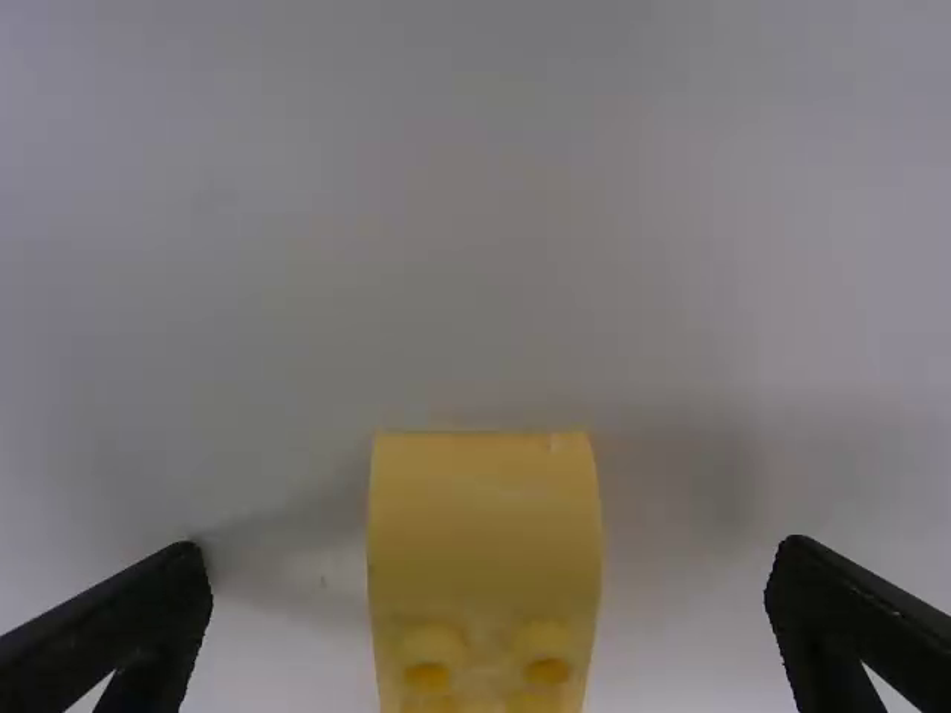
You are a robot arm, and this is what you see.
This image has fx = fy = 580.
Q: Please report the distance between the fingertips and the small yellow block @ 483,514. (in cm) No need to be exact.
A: 2 centimetres
